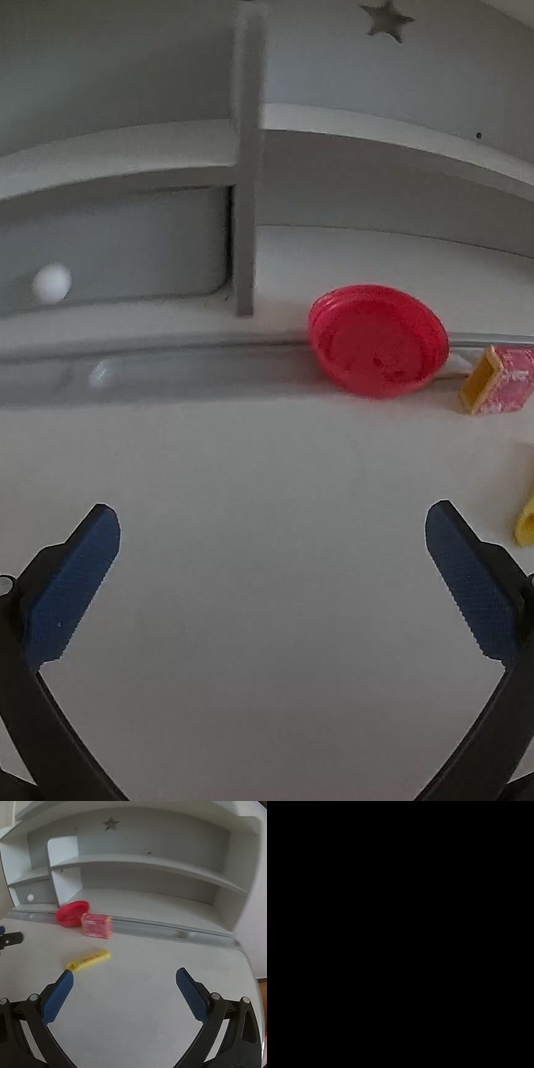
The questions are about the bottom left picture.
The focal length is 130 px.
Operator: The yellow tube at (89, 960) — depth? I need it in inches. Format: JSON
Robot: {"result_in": 7.4}
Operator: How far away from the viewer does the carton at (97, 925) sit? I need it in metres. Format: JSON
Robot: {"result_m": 0.217}
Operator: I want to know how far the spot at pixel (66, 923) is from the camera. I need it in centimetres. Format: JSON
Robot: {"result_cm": 24.5}
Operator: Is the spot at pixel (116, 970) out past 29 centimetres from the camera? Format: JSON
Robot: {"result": false}
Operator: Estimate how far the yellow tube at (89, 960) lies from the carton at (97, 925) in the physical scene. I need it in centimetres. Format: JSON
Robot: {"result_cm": 6.4}
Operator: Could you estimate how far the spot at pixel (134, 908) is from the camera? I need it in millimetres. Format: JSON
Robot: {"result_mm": 329}
